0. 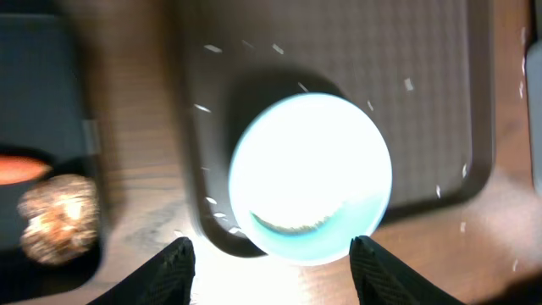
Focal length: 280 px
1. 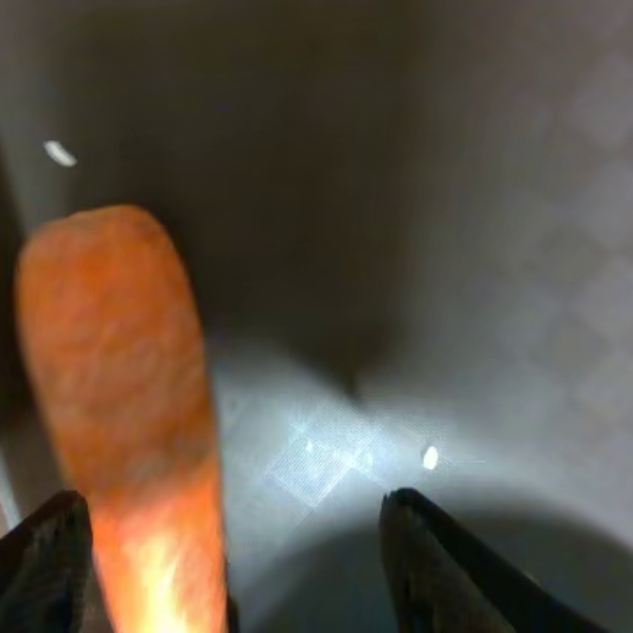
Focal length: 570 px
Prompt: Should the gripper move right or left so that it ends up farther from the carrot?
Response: right

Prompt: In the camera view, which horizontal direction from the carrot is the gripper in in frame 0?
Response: right

